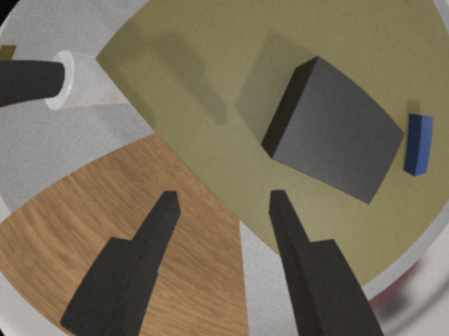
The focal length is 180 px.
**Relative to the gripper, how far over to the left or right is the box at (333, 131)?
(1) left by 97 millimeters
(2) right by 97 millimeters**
2

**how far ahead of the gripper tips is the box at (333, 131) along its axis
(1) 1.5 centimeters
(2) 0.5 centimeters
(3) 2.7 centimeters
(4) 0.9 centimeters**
3

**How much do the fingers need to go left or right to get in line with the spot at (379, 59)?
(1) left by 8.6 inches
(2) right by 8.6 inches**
2

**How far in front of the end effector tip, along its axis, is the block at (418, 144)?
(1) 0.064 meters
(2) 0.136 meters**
1

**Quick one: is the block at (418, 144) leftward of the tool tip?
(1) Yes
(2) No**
2

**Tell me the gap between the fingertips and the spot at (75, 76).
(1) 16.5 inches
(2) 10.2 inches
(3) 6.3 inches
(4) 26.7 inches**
2

